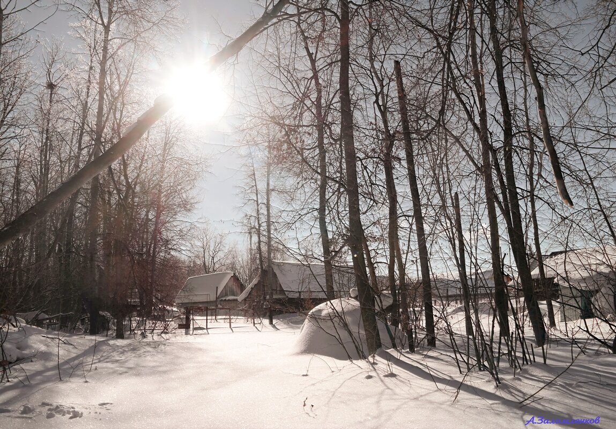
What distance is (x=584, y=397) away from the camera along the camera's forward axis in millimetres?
1965

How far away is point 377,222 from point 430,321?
8.19 ft

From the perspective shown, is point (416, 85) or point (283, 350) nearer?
point (416, 85)

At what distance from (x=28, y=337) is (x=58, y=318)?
8.30m

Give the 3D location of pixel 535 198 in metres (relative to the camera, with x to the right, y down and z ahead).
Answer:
(1.97, -0.13, 3.19)

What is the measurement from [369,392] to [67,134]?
17.6 meters

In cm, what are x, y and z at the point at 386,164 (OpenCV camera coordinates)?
(107, -68, 501)

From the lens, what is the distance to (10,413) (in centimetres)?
215

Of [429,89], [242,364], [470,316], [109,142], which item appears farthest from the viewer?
[109,142]

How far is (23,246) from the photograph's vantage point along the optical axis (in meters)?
7.25

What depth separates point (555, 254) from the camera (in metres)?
4.57

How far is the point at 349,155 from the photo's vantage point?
446 centimetres

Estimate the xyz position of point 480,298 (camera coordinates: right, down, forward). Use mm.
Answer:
(1519, 743, 3248)

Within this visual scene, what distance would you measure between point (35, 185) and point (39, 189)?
2.30ft

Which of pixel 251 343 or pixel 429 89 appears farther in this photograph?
pixel 251 343

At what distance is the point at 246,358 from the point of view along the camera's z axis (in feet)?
15.8

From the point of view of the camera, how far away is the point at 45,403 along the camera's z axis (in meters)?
2.37

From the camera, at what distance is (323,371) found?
3455 millimetres

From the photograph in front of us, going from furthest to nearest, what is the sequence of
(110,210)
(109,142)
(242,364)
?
(110,210) → (109,142) → (242,364)

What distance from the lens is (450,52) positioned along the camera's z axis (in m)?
2.81

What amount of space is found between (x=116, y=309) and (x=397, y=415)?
9025 millimetres

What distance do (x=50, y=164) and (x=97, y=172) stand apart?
62.6 feet
